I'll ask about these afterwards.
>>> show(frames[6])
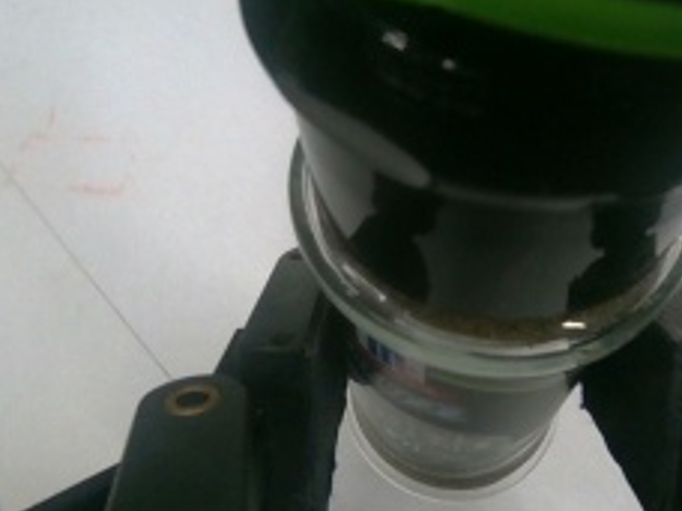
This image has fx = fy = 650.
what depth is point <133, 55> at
26.1cm

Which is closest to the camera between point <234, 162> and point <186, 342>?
Point <186, 342>

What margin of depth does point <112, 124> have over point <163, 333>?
4.7cm

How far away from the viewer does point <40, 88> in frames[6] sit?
25.7cm

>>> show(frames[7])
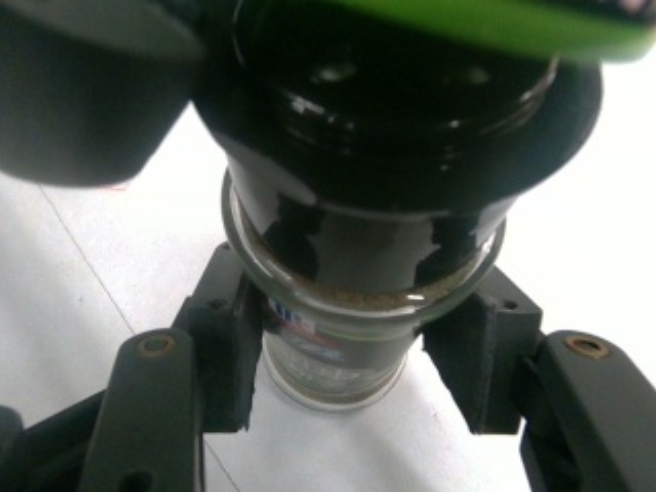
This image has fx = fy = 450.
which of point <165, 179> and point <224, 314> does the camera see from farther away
Point <165, 179>

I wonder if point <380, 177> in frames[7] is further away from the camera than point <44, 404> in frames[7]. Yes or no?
No

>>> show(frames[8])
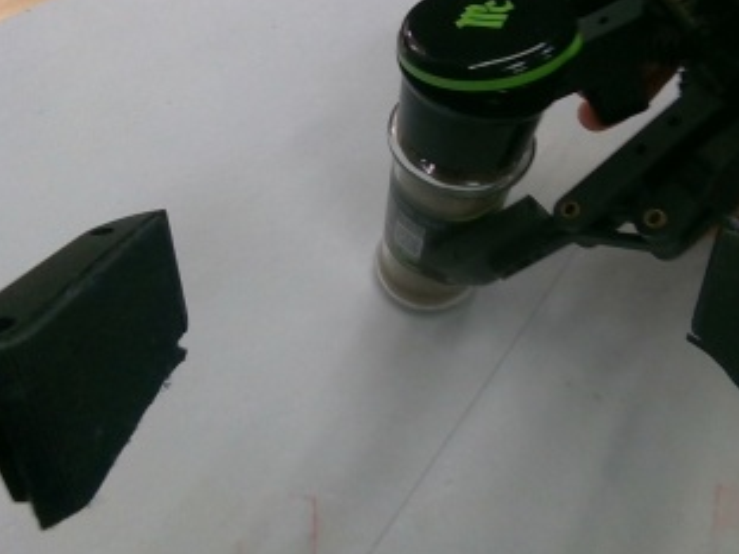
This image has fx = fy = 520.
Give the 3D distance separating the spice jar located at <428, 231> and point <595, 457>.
10.1cm

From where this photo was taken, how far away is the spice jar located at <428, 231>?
15.5cm

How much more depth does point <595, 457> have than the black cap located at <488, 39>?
6.4cm

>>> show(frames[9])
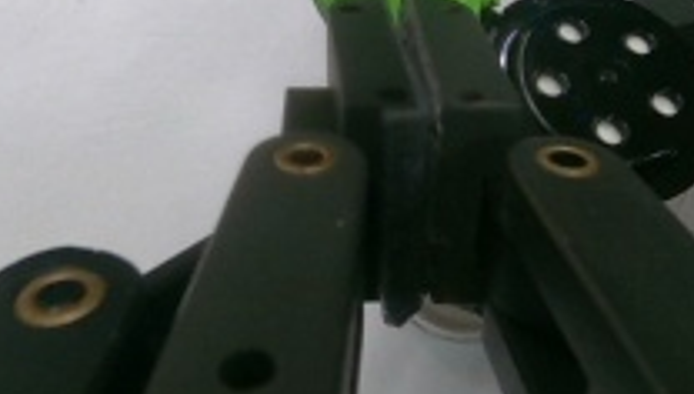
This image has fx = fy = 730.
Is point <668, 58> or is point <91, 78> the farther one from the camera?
Point <91, 78>

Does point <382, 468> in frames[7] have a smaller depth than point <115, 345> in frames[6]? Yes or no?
Yes

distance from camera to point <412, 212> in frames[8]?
15.3cm

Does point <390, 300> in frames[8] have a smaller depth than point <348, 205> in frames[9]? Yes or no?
No

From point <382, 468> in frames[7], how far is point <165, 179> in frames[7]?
12.0cm

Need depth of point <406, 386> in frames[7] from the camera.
12.9cm

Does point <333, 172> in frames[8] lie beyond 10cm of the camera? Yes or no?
Yes

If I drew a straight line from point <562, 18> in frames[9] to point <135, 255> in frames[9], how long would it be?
13.5cm

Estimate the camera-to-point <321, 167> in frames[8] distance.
23.6cm

